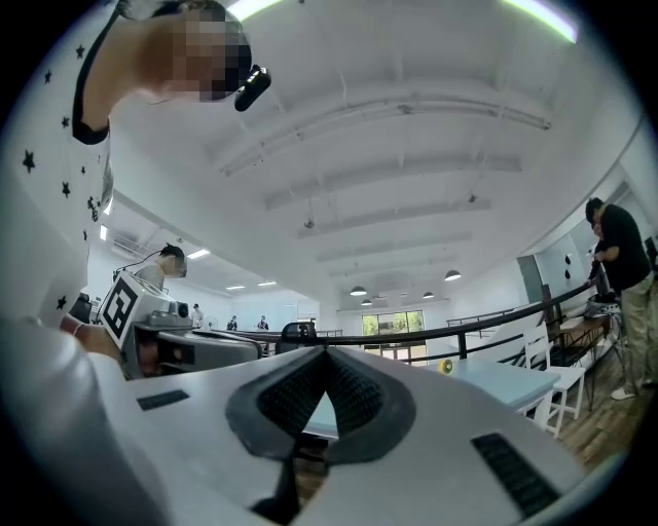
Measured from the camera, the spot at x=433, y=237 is 15.0 feet away.
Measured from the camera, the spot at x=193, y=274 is 16.3 feet away.
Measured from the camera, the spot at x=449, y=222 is 12.4 feet away.
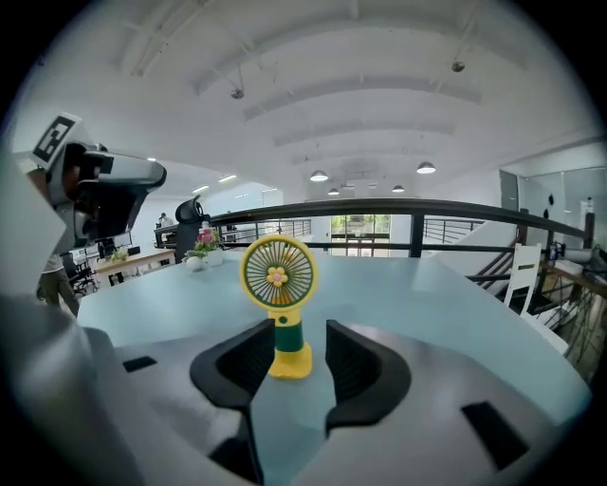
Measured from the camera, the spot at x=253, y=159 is 11.5 feet away.
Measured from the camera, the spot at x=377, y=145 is 12.7 feet away.
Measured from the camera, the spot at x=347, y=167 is 17.2 feet away.
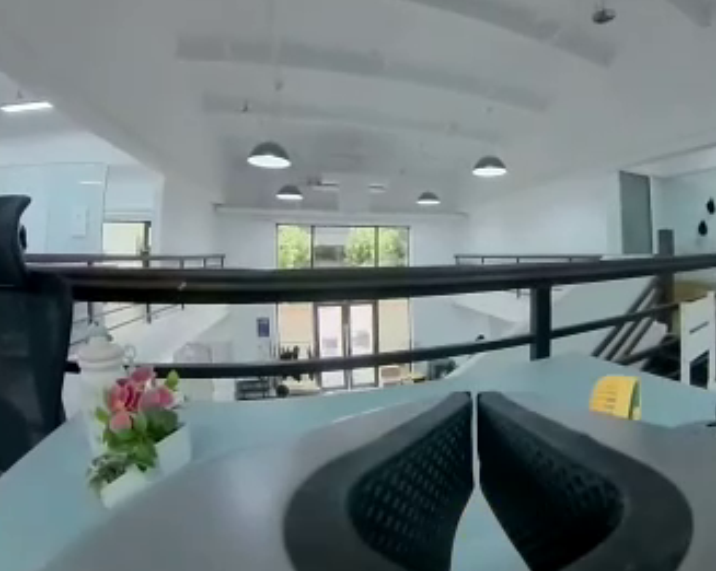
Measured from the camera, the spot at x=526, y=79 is 12.6 feet away.
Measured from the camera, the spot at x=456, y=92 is 14.0 feet away.
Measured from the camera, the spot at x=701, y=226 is 10.4 feet away.
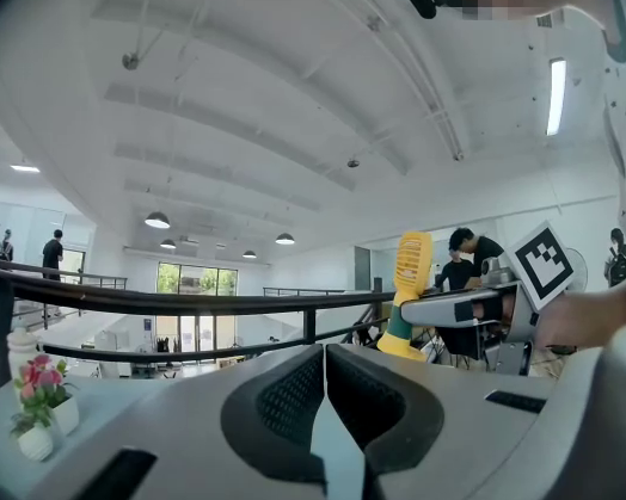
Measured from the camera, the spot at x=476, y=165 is 8.2 feet away.
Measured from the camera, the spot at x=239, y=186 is 13.8 feet away.
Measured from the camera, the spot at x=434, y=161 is 10.4 feet away.
